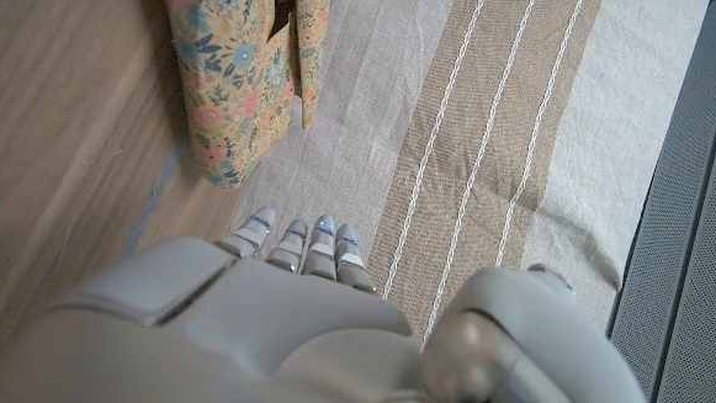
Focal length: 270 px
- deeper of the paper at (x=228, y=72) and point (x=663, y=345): point (x=663, y=345)
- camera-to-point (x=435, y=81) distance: 56.6 centimetres
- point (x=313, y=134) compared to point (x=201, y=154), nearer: point (x=201, y=154)
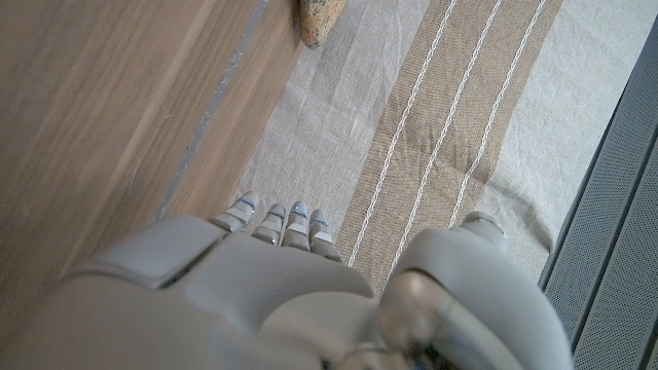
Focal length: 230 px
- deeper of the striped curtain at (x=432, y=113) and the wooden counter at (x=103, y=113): the striped curtain
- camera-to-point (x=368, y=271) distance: 55.4 centimetres
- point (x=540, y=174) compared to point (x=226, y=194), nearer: point (x=226, y=194)
